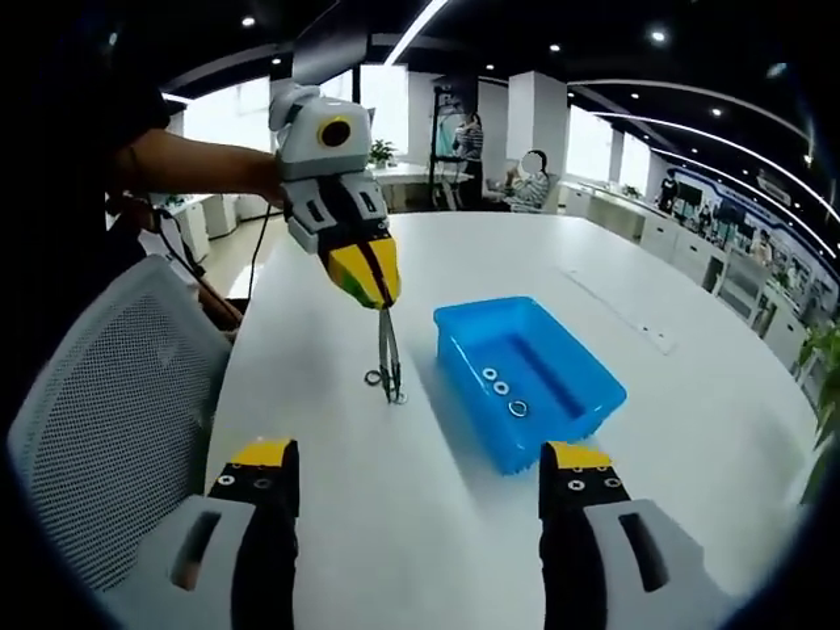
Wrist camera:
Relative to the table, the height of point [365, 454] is zero centimetres.
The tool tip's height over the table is eight centimetres.
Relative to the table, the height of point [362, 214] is fifteen centimetres.
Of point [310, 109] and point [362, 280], point [362, 280] is lower.
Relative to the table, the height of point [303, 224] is fifteen centimetres.
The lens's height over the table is twenty centimetres.
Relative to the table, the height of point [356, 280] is twelve centimetres.
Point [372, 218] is fifteen centimetres above the table.
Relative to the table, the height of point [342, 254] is fourteen centimetres.
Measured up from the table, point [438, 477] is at zero centimetres.
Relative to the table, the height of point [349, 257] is thirteen centimetres.
